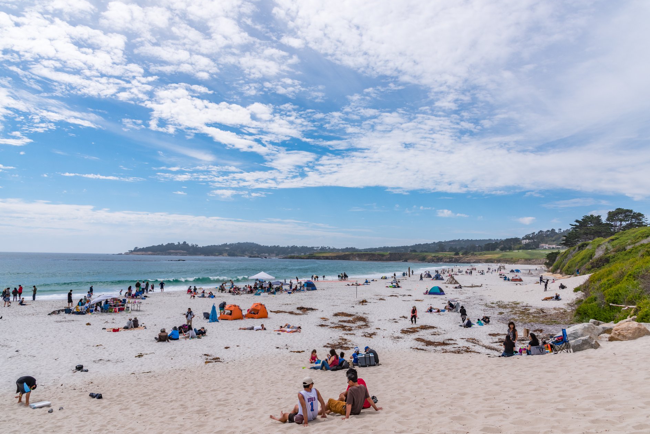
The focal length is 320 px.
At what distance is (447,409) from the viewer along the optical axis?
682 cm

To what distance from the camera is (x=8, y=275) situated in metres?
65.3

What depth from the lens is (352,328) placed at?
19864 mm

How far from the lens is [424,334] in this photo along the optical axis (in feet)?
58.5

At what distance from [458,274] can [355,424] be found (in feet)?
231

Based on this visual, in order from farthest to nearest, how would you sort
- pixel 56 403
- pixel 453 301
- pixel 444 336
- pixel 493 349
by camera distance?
pixel 453 301
pixel 444 336
pixel 493 349
pixel 56 403

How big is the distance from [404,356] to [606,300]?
11.9 meters

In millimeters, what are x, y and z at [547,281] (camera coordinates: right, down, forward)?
(25207, 7329, 36361)

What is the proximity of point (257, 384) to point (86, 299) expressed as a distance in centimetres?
2441

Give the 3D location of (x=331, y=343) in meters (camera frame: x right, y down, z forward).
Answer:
(0.34, 6.40, 16.21)

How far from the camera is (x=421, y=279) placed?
56.6 m

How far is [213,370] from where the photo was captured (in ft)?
40.3

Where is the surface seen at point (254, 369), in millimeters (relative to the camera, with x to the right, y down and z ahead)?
(-2718, 5860, 12335)

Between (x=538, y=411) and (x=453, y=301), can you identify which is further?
(x=453, y=301)

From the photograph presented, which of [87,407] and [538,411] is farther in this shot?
[87,407]

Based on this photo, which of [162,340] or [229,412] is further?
[162,340]

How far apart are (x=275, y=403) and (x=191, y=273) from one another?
7797cm

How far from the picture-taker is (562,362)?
31.7ft

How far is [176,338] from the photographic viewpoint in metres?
16.8

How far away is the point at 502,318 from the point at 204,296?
28698 mm

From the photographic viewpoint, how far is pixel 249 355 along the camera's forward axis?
46.7ft

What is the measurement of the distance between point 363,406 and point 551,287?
119 feet

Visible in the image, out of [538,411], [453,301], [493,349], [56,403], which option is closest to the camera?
[538,411]
